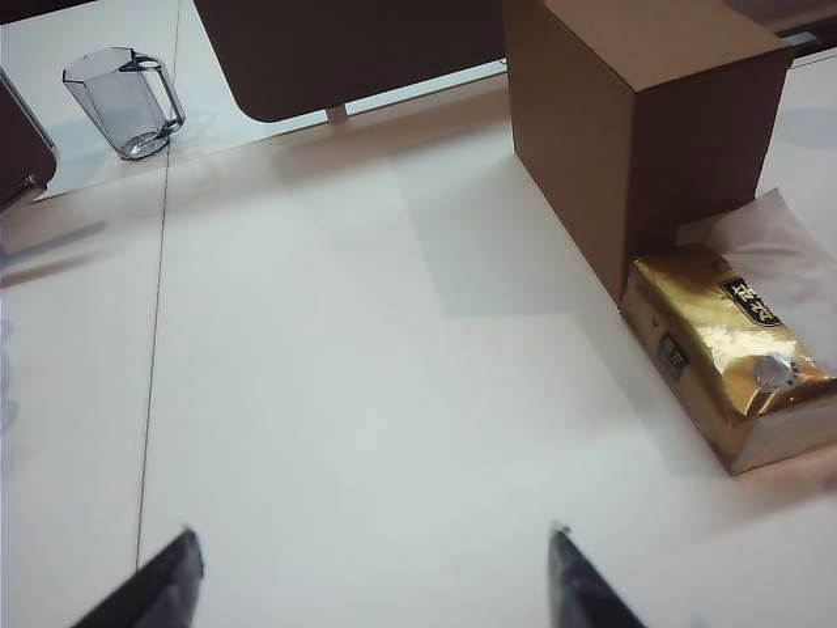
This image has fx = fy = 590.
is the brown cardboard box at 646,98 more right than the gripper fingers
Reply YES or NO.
YES

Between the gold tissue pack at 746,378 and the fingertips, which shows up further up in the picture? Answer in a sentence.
In the picture, the gold tissue pack at 746,378 appears further up.

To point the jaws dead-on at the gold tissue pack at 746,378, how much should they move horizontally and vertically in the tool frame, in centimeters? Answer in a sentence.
Aligning the claw with the gold tissue pack at 746,378 in the end effector's frame takes 17.5 cm right and 10.4 cm down.

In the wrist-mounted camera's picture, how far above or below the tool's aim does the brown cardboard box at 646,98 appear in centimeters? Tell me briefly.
Roughly 2.7 cm up.

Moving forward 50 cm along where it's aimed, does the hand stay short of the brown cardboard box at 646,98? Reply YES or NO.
NO

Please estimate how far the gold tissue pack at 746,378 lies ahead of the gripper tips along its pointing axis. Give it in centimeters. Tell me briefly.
19.8 cm forward.

